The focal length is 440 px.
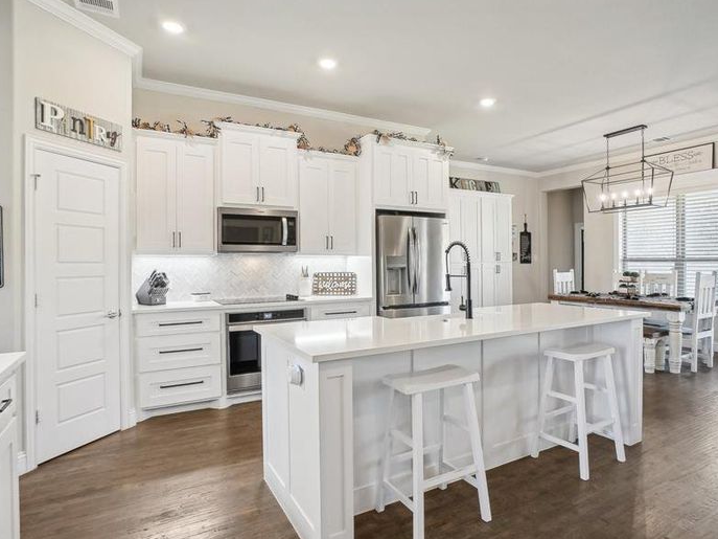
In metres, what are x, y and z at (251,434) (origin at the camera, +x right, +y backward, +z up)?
(-0.79, -3.42, -1.23)

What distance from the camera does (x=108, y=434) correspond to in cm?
352

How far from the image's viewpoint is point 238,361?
13.5 ft

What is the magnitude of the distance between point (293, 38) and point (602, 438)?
3.74 meters

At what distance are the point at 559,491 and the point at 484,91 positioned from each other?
141 inches

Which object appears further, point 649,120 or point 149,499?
point 649,120

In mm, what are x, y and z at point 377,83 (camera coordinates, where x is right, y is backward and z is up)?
(189, -4132, 1759)

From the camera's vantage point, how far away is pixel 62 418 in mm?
3164

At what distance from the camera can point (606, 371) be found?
8.81ft

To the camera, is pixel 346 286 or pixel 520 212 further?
pixel 520 212

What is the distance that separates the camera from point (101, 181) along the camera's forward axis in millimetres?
3425

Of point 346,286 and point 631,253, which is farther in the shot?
point 631,253

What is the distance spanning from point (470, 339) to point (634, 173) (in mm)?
5905

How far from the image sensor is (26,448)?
9.66 feet

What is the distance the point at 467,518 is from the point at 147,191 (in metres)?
3.54

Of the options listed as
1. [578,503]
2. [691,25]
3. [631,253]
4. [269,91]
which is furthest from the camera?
[631,253]

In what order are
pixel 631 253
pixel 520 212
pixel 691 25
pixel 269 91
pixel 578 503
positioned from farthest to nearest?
1. pixel 520 212
2. pixel 631 253
3. pixel 269 91
4. pixel 691 25
5. pixel 578 503

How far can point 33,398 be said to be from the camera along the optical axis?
9.88 feet

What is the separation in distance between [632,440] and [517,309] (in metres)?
1.16

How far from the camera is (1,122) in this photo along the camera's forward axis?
2802mm

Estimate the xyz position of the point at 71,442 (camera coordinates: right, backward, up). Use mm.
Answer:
(-1939, -3221, -1170)

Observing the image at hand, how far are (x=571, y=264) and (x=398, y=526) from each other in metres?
7.89

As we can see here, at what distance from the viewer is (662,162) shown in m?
6.05
